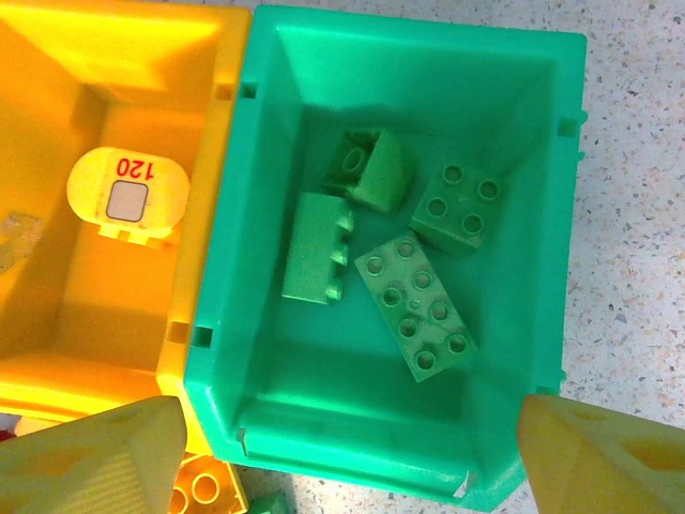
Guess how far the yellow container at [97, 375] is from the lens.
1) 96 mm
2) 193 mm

2

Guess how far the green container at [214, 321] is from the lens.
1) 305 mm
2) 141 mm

2

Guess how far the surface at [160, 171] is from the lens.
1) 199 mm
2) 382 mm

1

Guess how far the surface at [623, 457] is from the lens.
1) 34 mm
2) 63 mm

2

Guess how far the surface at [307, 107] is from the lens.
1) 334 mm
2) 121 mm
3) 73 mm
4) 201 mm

4

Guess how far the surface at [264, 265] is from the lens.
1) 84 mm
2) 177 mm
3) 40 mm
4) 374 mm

2

